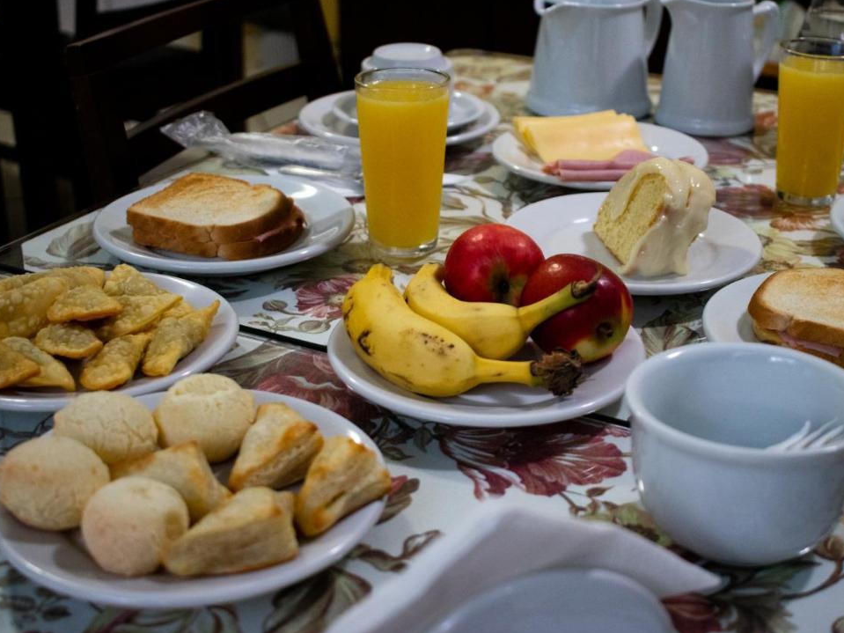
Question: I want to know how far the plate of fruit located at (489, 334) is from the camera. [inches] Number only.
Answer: 39.5

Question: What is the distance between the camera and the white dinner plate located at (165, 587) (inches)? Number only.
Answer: 31.0

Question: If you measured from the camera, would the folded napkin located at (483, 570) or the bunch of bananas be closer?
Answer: folded napkin

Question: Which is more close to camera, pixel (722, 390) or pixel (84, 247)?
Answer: pixel (722, 390)

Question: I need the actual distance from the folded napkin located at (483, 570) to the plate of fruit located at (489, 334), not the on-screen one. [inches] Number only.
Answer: 11.2

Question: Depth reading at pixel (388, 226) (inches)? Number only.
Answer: 49.7

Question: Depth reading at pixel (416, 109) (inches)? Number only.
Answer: 49.0

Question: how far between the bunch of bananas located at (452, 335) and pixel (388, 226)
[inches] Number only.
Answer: 11.7

